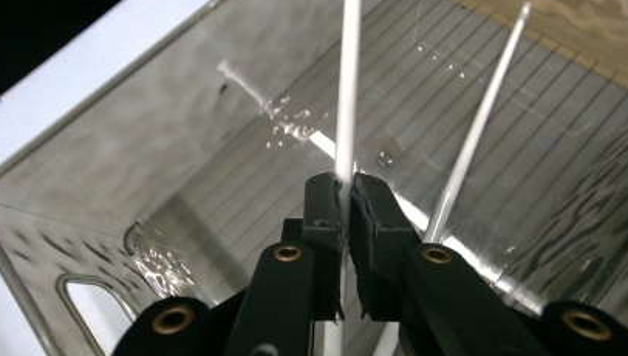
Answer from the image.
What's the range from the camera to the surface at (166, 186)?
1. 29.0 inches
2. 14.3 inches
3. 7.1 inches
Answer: 3. 7.1 inches
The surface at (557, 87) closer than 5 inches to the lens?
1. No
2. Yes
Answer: 1. No
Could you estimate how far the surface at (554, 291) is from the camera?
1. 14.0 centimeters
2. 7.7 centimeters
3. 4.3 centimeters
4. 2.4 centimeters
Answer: 1. 14.0 centimeters
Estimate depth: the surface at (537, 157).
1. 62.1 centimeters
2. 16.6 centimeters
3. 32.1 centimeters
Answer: 2. 16.6 centimeters
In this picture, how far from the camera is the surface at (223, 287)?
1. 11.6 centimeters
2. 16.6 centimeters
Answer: 2. 16.6 centimeters
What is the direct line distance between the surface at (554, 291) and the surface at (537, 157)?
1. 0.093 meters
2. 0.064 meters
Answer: 2. 0.064 meters
